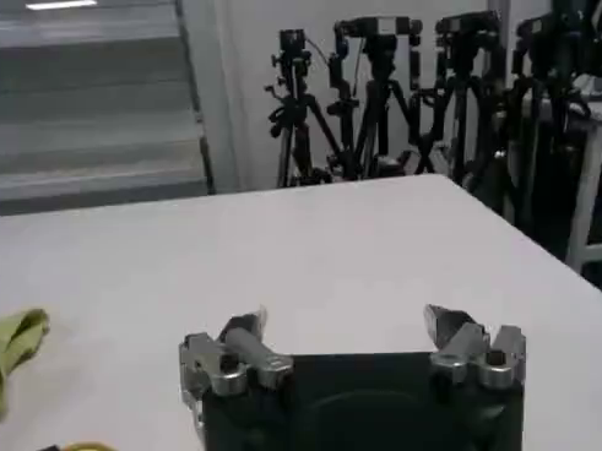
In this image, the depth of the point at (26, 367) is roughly 33.9 centimetres.
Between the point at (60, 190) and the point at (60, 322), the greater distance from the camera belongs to the point at (60, 190).
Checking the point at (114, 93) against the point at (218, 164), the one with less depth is the point at (218, 164).
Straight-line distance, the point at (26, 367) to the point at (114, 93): 126.2 centimetres.
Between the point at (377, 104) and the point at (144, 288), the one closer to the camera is the point at (144, 288).
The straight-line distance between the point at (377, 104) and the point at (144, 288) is 99.3 centimetres.
